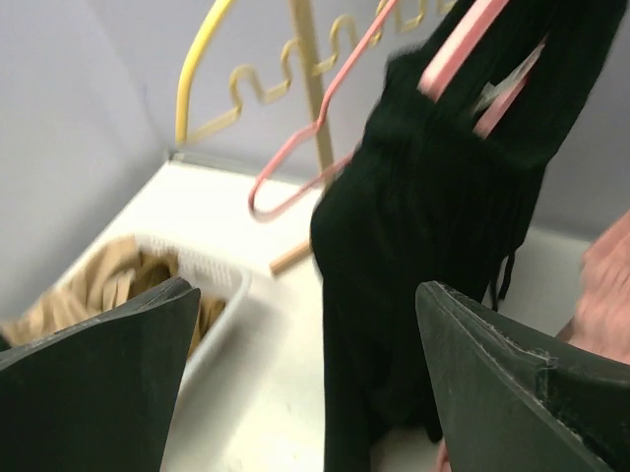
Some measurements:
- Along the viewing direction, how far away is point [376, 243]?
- 0.242 m
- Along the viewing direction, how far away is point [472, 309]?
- 0.109 m
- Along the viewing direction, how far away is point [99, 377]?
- 0.082 m
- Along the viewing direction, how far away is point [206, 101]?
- 0.828 m
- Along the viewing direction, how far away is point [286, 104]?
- 0.749 m
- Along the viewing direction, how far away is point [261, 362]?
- 0.618 m
